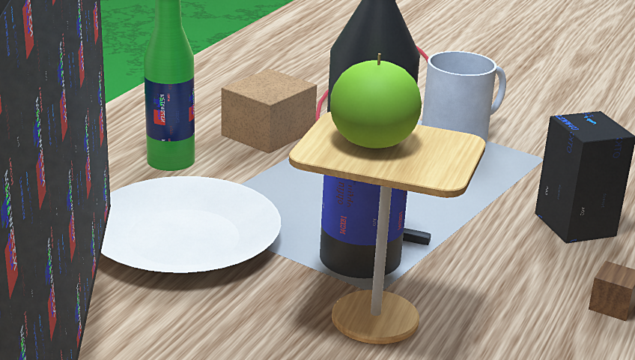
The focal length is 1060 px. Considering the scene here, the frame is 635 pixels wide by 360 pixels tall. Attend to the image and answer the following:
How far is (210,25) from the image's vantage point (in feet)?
13.50

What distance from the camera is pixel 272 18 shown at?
6.036 feet

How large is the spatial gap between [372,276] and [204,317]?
7.36 inches

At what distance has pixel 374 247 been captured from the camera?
3.562 ft

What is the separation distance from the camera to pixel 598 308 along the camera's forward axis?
3.485 feet

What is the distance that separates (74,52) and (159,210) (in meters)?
0.46

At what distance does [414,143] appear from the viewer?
961mm

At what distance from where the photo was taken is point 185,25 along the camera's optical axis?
4109 mm

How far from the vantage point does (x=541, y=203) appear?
1228 mm

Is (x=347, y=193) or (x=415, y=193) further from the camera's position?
(x=415, y=193)

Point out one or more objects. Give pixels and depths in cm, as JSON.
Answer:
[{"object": "mug", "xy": [461, 92], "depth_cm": 135.1}, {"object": "box", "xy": [268, 110], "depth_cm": 133.1}]

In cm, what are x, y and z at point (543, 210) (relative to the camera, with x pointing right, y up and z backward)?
(26.2, -3.5, -122.5)

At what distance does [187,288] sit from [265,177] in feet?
0.86

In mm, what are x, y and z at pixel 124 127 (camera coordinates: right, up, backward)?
(-257, 69, -1409)

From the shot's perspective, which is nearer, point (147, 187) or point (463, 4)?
point (147, 187)

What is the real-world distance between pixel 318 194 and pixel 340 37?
0.943ft

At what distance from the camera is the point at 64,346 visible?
2.354ft

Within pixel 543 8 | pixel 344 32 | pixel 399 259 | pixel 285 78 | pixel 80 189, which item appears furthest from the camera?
pixel 543 8
